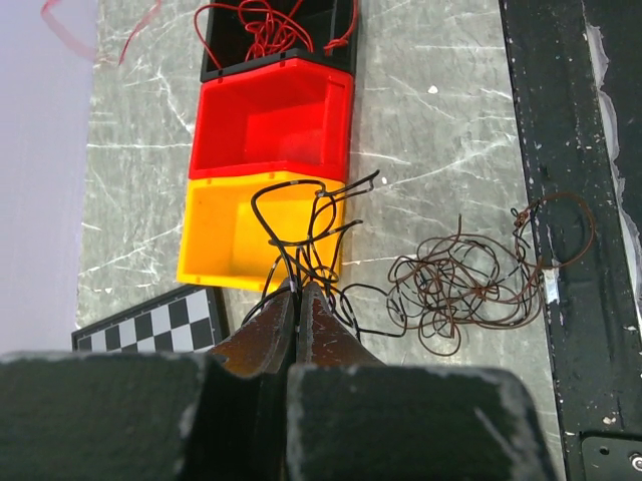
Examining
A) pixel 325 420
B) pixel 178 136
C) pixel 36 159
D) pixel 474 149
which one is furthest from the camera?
pixel 36 159

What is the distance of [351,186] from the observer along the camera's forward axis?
0.433m

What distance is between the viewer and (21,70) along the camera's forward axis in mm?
647

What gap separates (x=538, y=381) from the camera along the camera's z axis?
1.090 feet

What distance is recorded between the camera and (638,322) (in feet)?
0.988

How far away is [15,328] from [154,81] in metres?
0.449

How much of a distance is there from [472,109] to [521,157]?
6.9 cm

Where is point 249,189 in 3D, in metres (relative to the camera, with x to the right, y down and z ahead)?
(-0.079, -0.060, 0.444)

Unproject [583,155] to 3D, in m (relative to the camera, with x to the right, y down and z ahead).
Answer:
(0.228, -0.075, 0.335)

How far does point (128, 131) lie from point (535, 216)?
2.078 ft

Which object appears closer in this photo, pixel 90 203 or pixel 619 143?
pixel 619 143

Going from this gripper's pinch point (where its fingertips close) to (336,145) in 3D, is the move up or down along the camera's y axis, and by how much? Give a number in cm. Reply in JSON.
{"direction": "up", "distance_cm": 12.1}

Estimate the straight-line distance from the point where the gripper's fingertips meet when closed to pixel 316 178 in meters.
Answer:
0.270

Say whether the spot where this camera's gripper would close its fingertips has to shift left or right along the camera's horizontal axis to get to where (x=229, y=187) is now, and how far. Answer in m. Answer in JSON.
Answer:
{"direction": "left", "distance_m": 0.095}

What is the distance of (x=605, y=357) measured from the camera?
310 mm

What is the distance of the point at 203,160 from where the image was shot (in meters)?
0.469

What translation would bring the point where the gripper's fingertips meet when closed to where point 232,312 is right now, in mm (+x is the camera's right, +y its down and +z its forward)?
(-107, 71, 355)

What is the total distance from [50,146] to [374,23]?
58.1 centimetres

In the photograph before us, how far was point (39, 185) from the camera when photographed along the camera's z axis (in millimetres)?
651

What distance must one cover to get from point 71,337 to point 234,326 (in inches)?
13.05

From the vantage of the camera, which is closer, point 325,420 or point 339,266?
point 325,420

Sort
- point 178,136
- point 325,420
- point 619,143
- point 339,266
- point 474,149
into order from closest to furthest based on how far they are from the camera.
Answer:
point 325,420 → point 619,143 → point 474,149 → point 339,266 → point 178,136

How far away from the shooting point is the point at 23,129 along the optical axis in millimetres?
640

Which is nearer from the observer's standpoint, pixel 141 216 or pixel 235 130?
pixel 235 130

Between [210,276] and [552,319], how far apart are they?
1.092 ft

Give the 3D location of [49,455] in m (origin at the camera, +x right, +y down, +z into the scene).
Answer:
(-0.021, 0.016, 0.029)

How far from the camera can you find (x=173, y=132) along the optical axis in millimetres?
610
